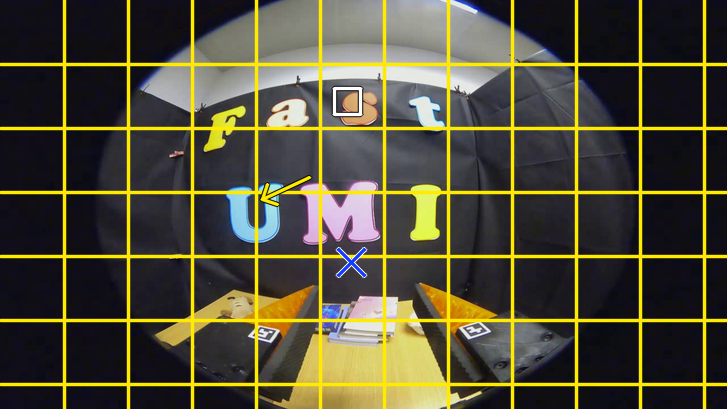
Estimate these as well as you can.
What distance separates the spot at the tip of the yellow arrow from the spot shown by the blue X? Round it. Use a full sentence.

distance from the spot at the tip of the yellow arrow to the spot shown by the blue X is roughly 0.57 m

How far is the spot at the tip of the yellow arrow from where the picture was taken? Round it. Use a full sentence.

Along the camera's viewing axis, the spot at the tip of the yellow arrow is 0.81 m out.

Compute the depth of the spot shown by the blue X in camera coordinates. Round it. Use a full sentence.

The spot shown by the blue X has a depth from the camera of 0.86 m.

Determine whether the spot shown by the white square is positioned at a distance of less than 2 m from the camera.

Yes.

